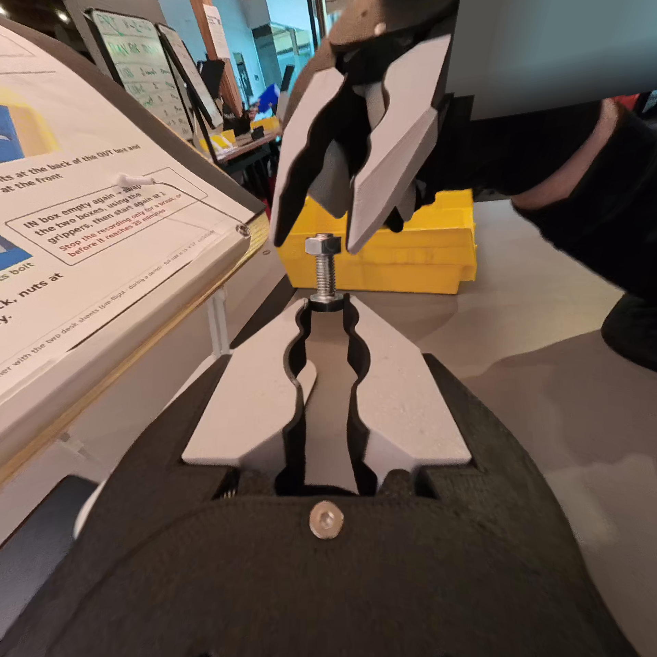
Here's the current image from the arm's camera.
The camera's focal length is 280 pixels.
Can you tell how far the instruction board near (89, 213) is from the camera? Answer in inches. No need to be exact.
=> 7
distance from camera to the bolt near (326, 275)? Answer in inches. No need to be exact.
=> 5
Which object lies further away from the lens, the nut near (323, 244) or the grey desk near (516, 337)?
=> grey desk
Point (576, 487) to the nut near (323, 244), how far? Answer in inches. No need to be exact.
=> 10
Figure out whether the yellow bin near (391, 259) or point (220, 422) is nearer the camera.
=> point (220, 422)
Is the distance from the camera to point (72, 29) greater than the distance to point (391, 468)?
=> Yes
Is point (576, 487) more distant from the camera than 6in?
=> Yes
